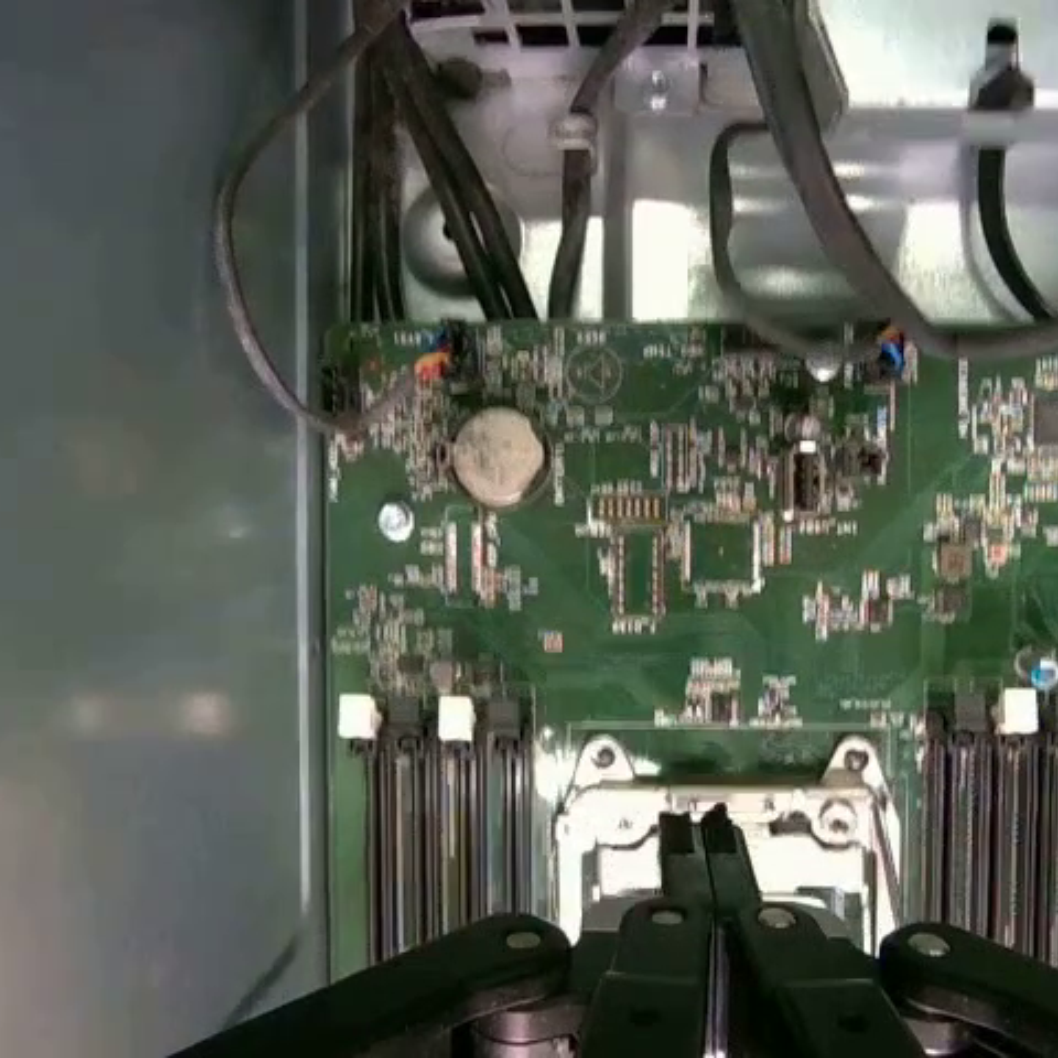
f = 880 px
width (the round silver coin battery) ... 2.1 centimetres
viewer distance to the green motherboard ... 19.2 centimetres
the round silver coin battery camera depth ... 18.7 centimetres
